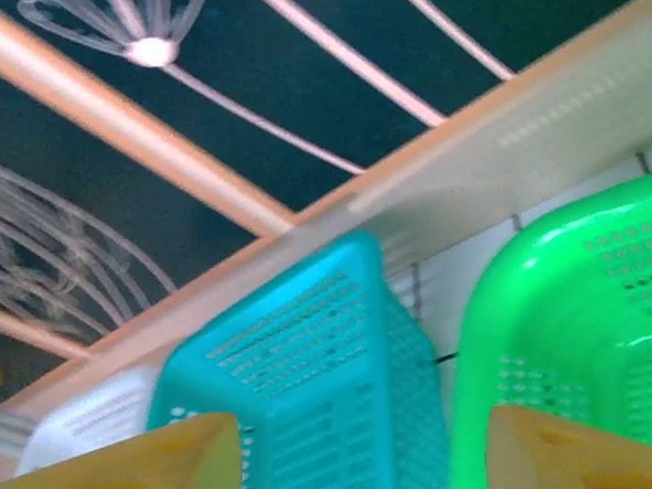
(1) Tell me: right or left, which direction moves the gripper toward the teal basket at (322, 364)?
Solution: Left.
(2) i'm wondering: would 8.2 in forward take the fingertips past the teal basket at (322, 364)?
Solution: Nope.
